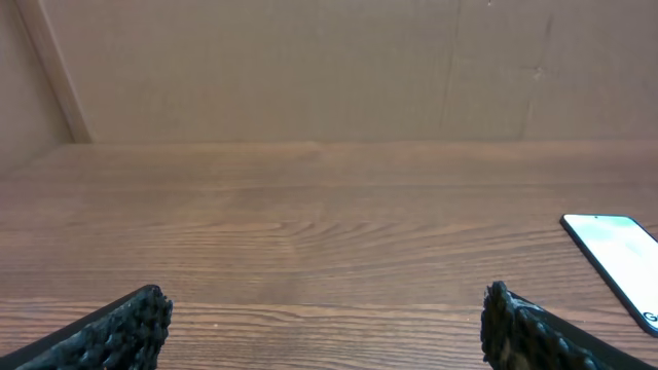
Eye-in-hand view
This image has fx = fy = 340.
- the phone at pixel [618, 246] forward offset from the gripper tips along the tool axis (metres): 0.21
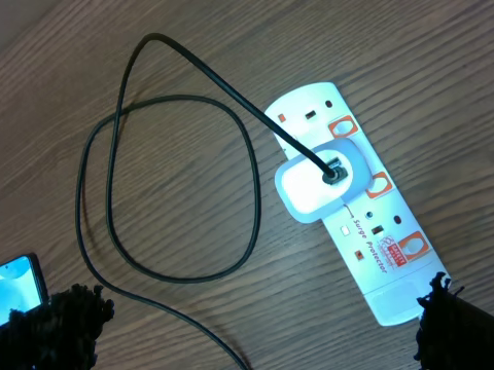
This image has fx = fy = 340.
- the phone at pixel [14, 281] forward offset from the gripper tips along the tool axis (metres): 0.23
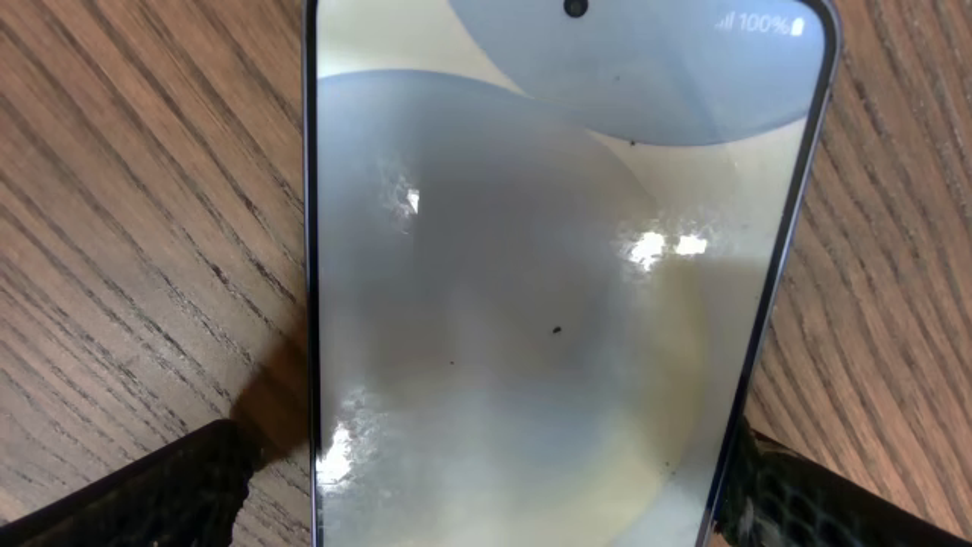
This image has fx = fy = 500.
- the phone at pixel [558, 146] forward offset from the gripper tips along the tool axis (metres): 0.01
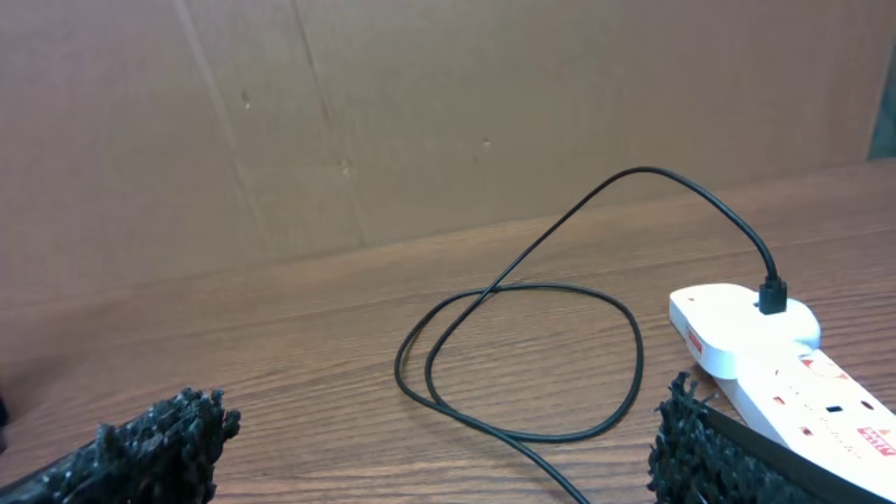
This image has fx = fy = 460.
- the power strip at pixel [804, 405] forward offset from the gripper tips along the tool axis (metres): 0.13
